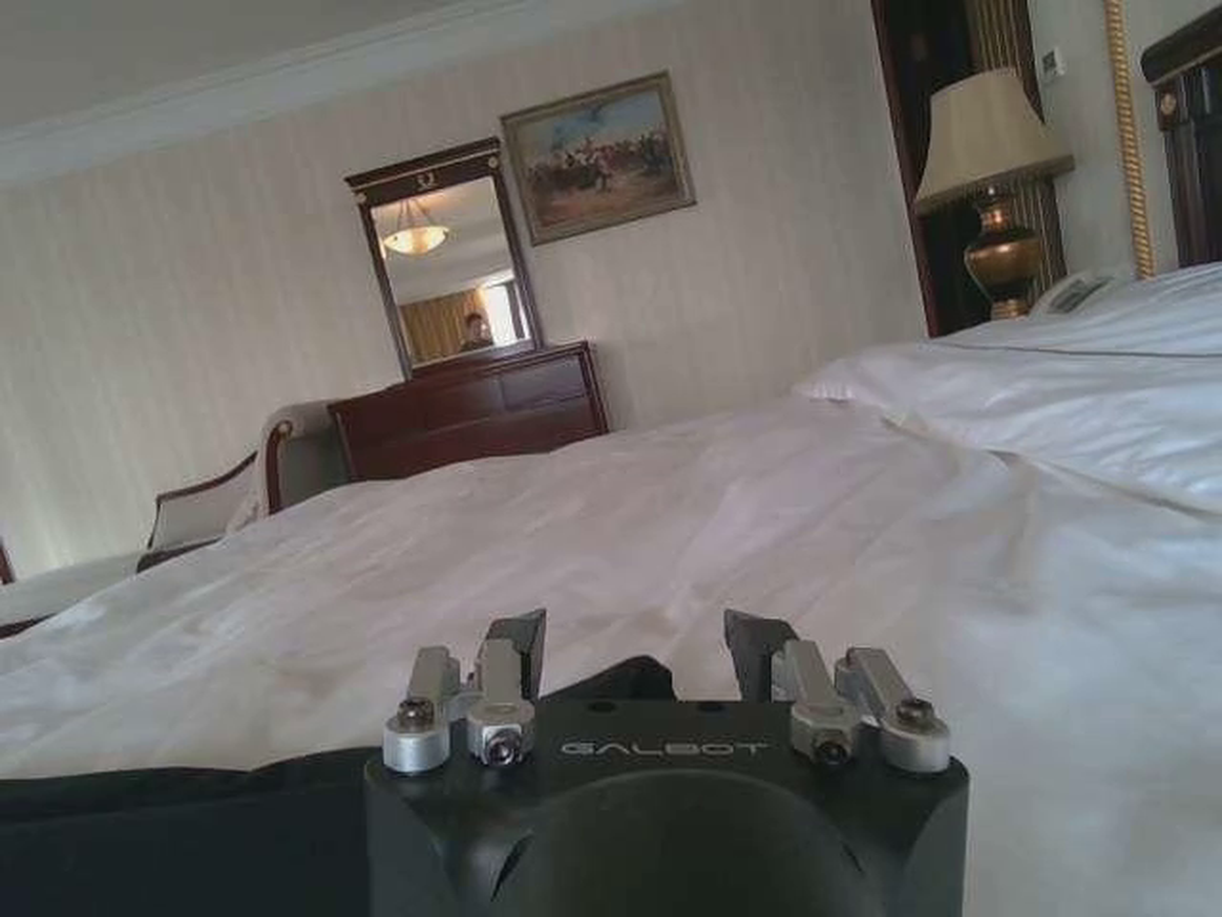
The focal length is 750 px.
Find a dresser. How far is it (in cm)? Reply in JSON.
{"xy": [524, 402], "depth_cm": 320.7}
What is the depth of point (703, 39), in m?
3.40
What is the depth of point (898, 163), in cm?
340.5
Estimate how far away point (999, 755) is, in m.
0.26
